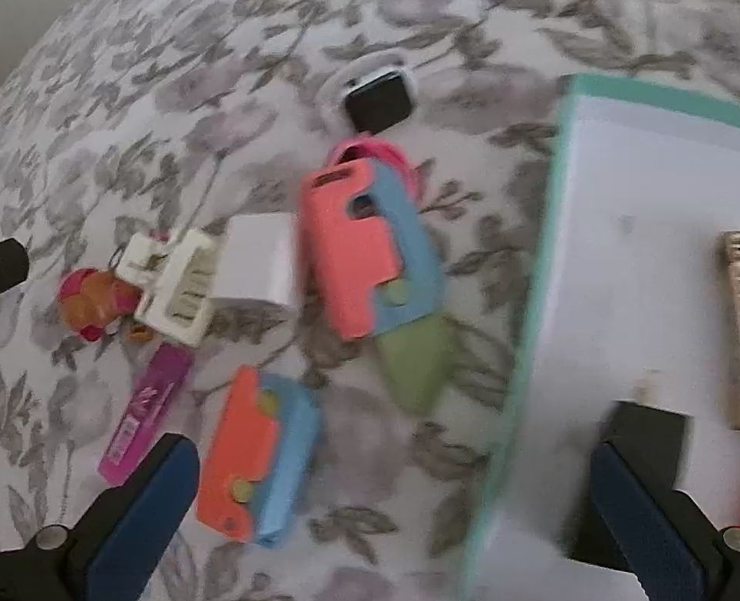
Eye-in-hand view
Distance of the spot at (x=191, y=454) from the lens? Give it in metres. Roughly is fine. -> 0.10 m.
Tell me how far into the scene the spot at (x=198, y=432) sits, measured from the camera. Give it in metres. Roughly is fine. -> I'd say 0.20 m.
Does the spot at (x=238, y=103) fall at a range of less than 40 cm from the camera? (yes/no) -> Yes
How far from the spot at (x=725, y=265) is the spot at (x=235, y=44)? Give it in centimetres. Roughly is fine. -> Estimated: 35 cm.
